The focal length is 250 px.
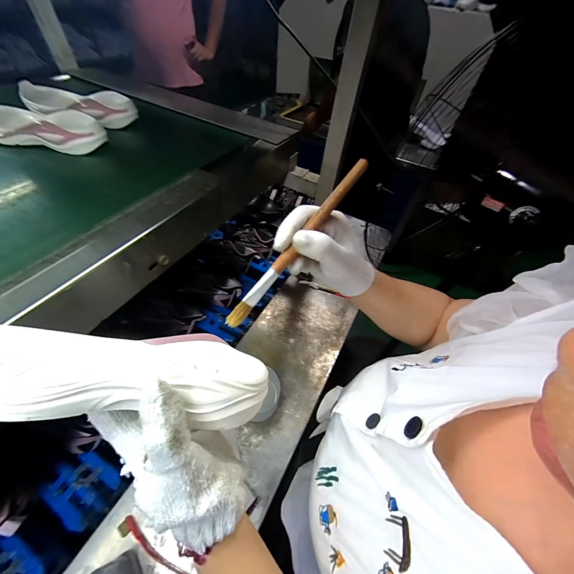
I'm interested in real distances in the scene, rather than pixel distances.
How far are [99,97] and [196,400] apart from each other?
2.234 ft

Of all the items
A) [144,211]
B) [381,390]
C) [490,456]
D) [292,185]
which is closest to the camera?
[490,456]

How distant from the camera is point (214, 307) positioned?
0.761m

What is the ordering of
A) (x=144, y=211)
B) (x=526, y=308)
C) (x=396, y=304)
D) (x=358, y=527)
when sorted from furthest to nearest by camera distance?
(x=144, y=211) → (x=396, y=304) → (x=526, y=308) → (x=358, y=527)

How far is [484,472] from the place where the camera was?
0.163 m

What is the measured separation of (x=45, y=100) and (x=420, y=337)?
0.877 meters

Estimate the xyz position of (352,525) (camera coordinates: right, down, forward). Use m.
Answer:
(0.053, 0.190, 0.201)

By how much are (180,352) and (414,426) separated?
0.671 feet

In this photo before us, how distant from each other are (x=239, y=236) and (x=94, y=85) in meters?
0.567

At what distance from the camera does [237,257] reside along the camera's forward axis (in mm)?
841

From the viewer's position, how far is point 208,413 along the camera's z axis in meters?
0.184

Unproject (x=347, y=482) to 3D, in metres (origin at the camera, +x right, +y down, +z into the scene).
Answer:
(0.054, 0.174, 0.225)

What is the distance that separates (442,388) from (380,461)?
0.083m

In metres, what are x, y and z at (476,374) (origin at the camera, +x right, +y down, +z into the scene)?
(0.160, 0.074, 0.213)

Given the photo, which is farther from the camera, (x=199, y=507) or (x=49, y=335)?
(x=49, y=335)

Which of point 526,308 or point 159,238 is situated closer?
point 526,308

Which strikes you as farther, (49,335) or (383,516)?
(49,335)

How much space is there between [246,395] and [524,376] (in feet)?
0.688

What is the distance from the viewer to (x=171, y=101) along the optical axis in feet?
2.030

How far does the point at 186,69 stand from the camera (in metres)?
1.531

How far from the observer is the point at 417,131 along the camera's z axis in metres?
1.578

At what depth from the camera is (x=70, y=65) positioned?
0.789 metres

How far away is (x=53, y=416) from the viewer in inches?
6.15
